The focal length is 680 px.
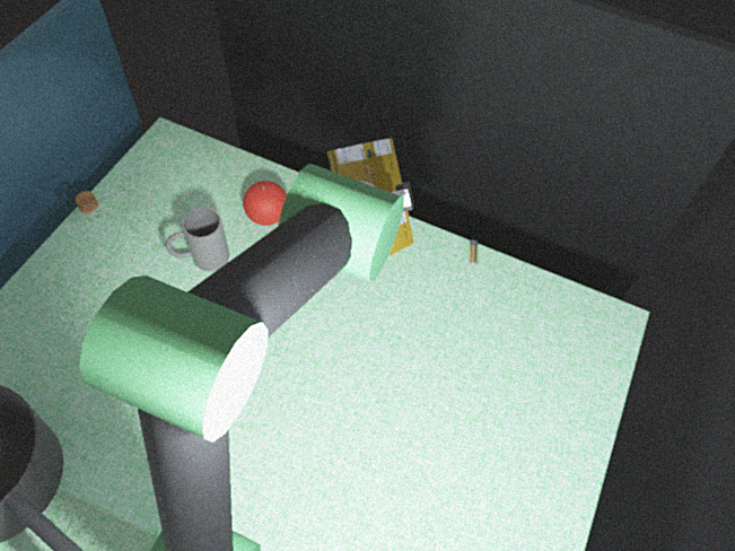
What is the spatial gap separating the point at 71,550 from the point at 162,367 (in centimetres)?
48.9

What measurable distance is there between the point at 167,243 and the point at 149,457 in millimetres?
608

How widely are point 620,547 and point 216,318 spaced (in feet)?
5.127

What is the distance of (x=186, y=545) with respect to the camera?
709 millimetres

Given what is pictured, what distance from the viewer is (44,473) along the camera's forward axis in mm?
962

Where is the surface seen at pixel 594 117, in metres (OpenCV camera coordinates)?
(0.420, -0.292, 1.248)

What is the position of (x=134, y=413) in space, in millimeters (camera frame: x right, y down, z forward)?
(-363, 215, 1077)

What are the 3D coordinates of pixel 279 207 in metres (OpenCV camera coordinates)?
(-0.159, -0.124, 1.228)

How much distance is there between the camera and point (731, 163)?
7.965ft

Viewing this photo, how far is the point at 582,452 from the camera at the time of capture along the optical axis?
1067 mm

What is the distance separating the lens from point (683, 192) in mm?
1291

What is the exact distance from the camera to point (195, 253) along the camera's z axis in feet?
3.862

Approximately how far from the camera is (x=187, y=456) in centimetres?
58.0

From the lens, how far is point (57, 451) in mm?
1012

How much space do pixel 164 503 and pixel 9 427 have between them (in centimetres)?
53.6

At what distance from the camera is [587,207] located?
1434mm

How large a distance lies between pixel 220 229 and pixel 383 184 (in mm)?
332
